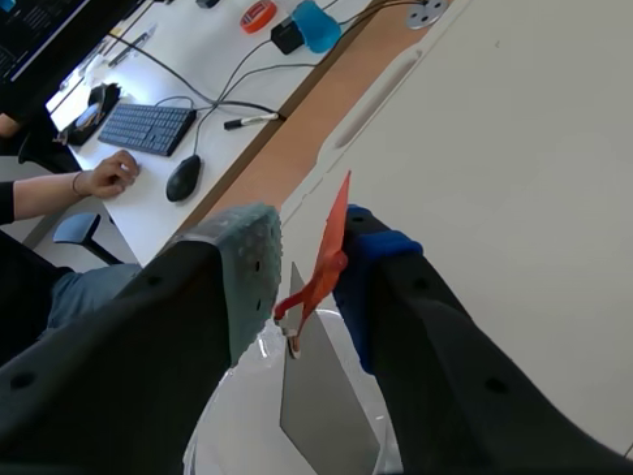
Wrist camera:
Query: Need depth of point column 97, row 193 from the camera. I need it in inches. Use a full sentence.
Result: From the lens, point column 97, row 193 is about 44 inches away.
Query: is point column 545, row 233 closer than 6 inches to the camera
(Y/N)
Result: N.
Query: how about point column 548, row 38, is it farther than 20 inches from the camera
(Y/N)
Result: N.
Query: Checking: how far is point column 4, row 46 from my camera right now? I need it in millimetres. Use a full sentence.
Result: In this image, the depth of point column 4, row 46 is roughly 1089 millimetres.
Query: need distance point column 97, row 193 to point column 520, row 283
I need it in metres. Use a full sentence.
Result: Between point column 97, row 193 and point column 520, row 283, the distance is 1.03 metres.
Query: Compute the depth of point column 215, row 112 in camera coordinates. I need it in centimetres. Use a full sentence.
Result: Point column 215, row 112 appears at a camera distance of 102 centimetres.
